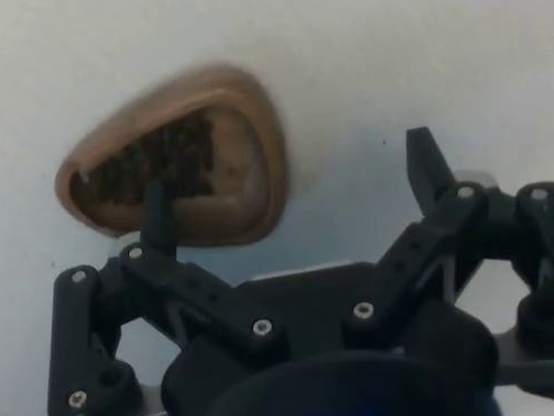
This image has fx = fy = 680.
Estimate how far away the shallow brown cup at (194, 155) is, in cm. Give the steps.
Real span ≈ 9.2 cm
Edge pixels: (66, 155), (287, 155)
Span in pixels = 287 − 66 = 221 px
Depth = focal length × real span ÷ span in pixels = 680 × 9.2 ÷ 221 = 28.3 cm
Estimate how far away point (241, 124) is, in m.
0.28
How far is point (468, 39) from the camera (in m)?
0.27
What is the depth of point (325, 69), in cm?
27.6
